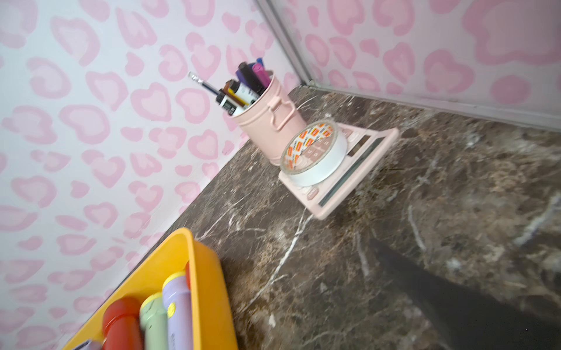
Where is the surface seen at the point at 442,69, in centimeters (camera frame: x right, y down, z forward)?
(20.3, -12.3, 25.0)

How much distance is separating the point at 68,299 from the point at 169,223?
28.2 cm

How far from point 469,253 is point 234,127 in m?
0.50

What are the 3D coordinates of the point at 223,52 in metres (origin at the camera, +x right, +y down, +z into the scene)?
(-0.137, -0.263, 0.457)

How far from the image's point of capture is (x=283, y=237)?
269 mm

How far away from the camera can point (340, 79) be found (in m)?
0.41

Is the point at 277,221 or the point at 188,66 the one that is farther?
the point at 188,66

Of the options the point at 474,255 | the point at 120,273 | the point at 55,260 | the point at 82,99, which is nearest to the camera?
the point at 474,255

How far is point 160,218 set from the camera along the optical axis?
1.723 ft

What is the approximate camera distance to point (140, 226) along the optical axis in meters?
0.51

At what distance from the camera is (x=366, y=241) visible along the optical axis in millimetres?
207

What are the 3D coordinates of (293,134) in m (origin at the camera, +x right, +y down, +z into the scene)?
(0.018, -0.058, 0.323)

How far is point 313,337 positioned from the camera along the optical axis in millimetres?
184

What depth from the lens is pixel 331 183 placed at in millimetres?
226

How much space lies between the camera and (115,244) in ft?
1.63

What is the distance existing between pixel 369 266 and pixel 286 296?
0.10 meters

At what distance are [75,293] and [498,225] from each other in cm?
80.9

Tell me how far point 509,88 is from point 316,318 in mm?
296

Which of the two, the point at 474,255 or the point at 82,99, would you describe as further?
the point at 82,99

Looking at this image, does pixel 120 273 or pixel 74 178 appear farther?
pixel 120 273

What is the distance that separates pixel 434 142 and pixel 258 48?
1.415 feet

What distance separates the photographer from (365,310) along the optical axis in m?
0.17

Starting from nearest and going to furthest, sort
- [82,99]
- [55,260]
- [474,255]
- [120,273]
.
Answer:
[474,255] → [82,99] → [55,260] → [120,273]
